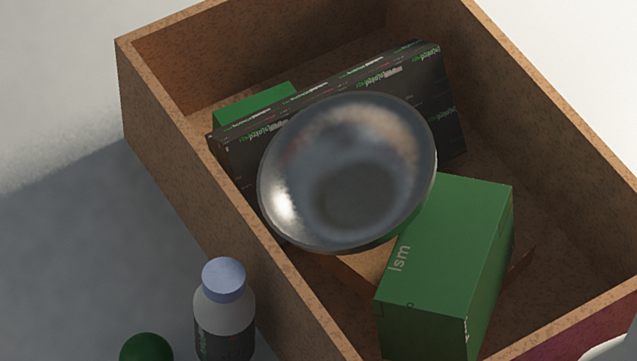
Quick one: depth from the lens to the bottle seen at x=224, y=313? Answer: ~1.059 m
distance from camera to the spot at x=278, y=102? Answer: ~1.178 m
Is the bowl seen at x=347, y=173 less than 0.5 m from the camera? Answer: No
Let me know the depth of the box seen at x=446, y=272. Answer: ~1.060 m
